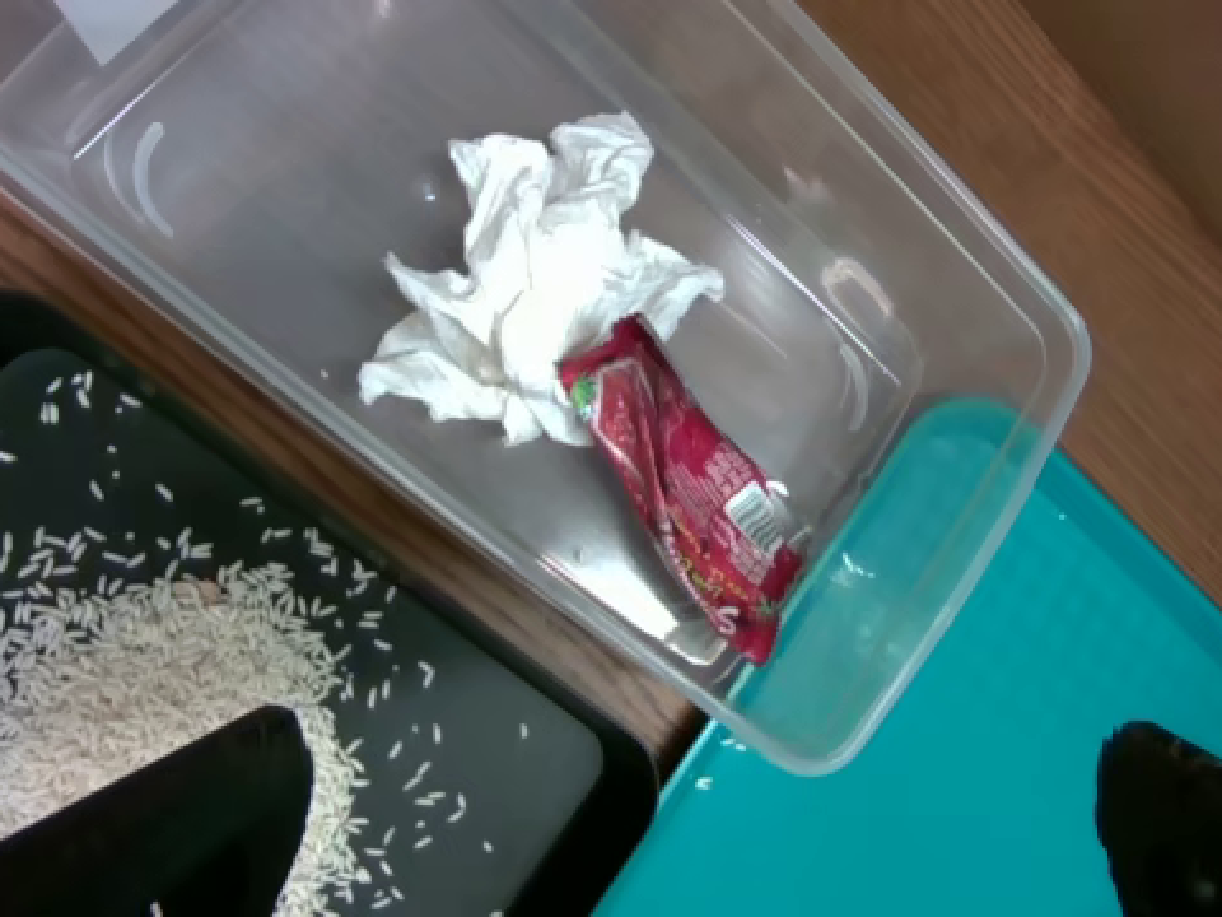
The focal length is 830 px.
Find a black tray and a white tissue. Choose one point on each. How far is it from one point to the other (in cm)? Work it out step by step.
Black tray: pixel (561, 785), depth: about 31.7 cm
White tissue: pixel (561, 276), depth: about 27.5 cm
Offset across the image: about 18.6 cm
Depth offset = 31.7 - 27.5 = 4.2 cm
Distance = sqrt(offset across the image^2 + depth offset^2) = sqrt(18.6^2 + 4.2^2) = 19.1 cm
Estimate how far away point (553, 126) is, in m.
0.332
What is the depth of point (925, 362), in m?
0.374
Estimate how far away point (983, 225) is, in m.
0.280
